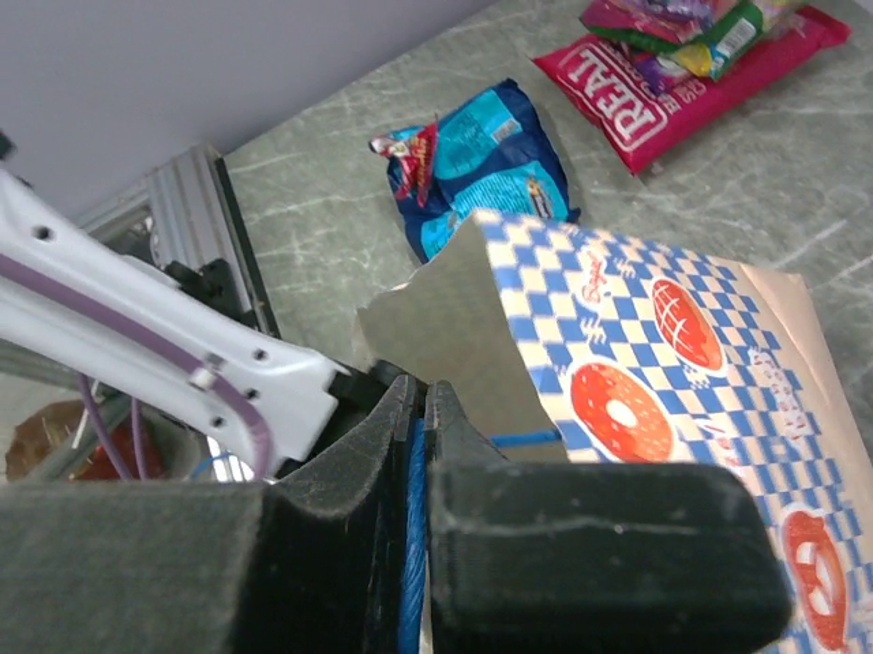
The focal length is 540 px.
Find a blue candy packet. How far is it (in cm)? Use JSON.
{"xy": [486, 156], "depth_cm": 54.4}
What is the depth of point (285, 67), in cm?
67.3
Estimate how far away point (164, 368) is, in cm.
23.0
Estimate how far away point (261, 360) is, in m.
0.238
